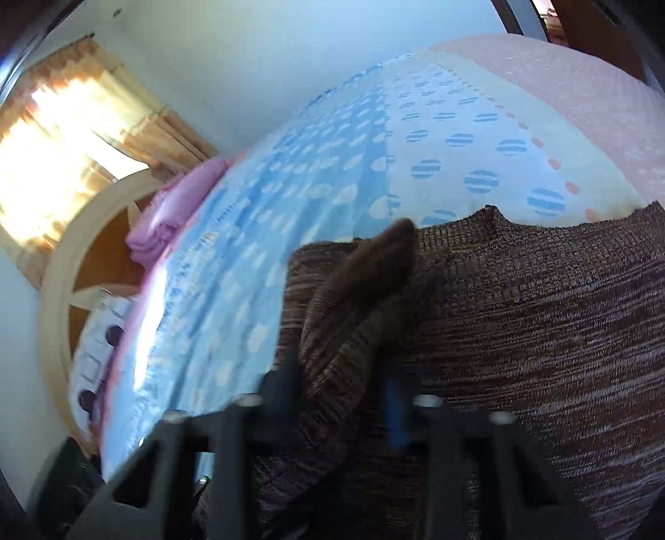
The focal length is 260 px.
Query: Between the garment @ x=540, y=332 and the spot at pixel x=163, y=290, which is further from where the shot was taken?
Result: the spot at pixel x=163, y=290
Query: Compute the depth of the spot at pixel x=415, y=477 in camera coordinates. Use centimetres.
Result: 8.7 cm
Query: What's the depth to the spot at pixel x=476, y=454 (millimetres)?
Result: 55 mm
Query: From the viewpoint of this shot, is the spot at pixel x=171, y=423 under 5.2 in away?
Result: yes
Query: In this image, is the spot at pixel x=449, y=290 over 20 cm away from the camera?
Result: no
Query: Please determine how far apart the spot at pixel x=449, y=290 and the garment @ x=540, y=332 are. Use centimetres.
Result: 5.5 cm
